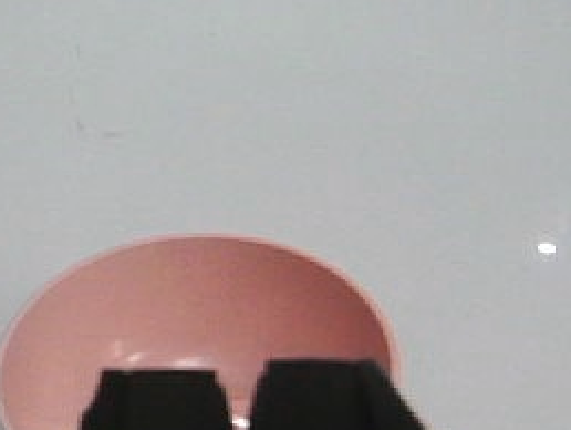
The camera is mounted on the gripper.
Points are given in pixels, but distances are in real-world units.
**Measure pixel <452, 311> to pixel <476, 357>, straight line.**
~3.0 cm.

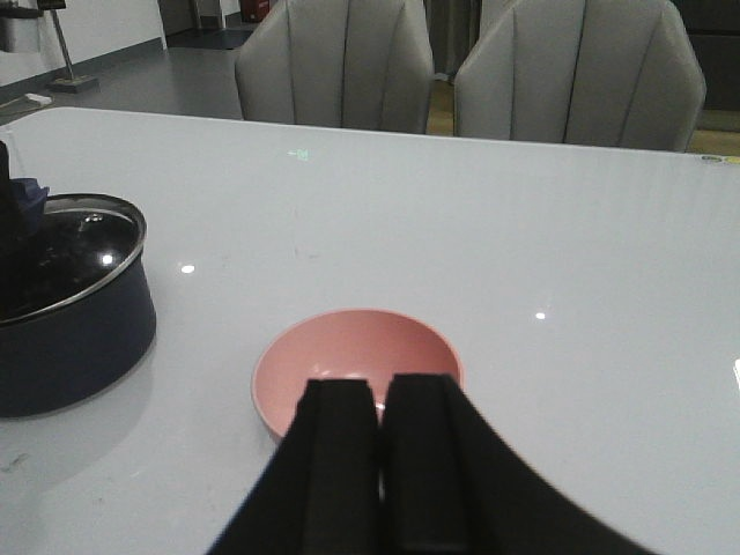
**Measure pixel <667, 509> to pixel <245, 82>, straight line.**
~124.2 cm.

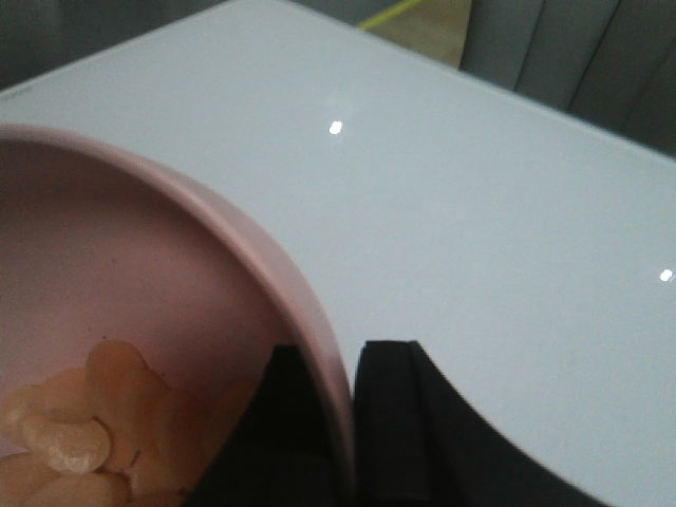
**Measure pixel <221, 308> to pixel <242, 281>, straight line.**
~1.4 cm.

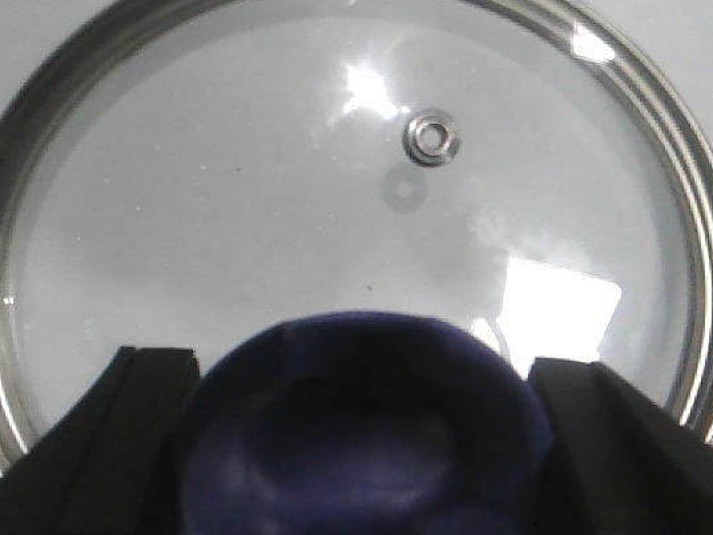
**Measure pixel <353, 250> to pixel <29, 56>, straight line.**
~8.0 cm.

